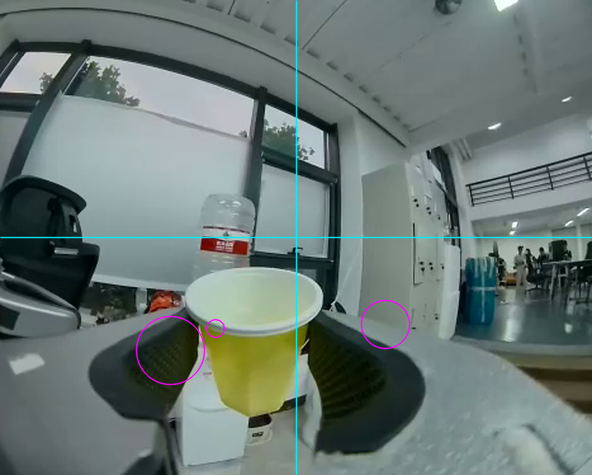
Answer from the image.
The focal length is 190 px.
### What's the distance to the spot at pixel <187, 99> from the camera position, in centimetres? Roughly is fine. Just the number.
106

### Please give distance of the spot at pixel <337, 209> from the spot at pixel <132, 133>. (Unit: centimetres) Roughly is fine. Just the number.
174

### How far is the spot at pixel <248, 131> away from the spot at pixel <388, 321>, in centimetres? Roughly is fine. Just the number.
174

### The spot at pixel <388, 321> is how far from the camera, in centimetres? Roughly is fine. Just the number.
126

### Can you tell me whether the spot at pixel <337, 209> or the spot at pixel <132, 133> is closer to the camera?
spot at pixel <132, 133>

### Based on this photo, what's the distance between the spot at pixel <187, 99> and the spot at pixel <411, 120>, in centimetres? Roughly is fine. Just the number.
252

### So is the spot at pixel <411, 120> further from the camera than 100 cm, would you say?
Yes.

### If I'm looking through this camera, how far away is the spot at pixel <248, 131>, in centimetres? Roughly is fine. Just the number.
136

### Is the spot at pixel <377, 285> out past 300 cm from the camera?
No.

